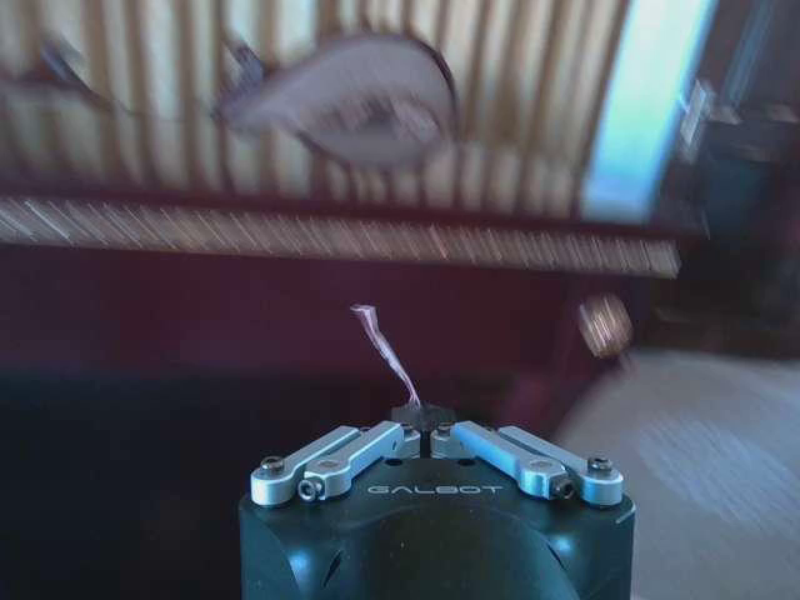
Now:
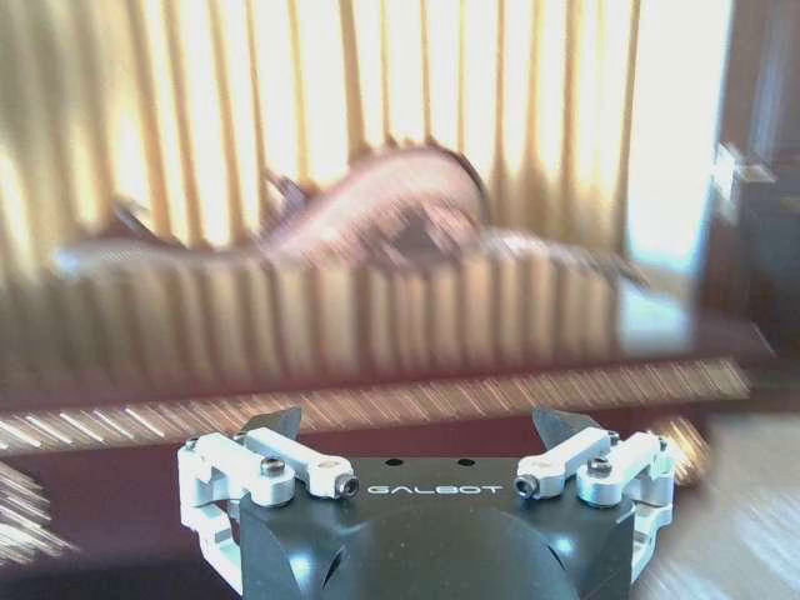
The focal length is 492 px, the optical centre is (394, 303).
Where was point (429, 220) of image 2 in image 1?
[394, 114]
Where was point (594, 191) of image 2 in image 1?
[565, 114]
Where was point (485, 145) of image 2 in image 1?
[463, 51]
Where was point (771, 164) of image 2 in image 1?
[739, 106]
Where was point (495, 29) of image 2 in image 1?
out of view
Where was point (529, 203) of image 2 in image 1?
[498, 118]
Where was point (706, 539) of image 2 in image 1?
[605, 446]
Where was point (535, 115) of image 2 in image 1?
[521, 20]
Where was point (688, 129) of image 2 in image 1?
[669, 57]
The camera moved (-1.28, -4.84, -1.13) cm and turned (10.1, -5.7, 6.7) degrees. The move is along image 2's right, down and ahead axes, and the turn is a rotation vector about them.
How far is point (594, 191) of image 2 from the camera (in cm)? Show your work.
In image 1: (565, 114)
Lens distortion: small
Corrected for the turn = (565, 114) rotated by (-10.1, 5.7, -6.7) degrees = (593, 182)
Disparity in y = 182 − 191 = -9 px, too small to triangulate
Estimated depth ≈ 259.8 cm
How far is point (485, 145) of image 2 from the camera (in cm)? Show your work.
In image 1: (463, 51)
Lens distortion: small
Corrected for the turn = (463, 51) rotated by (-10.1, 5.7, -6.7) degrees = (483, 141)
Disparity in y = 141 − 145 = -4 px, too small to triangulate
Estimated depth ≈ 248.2 cm
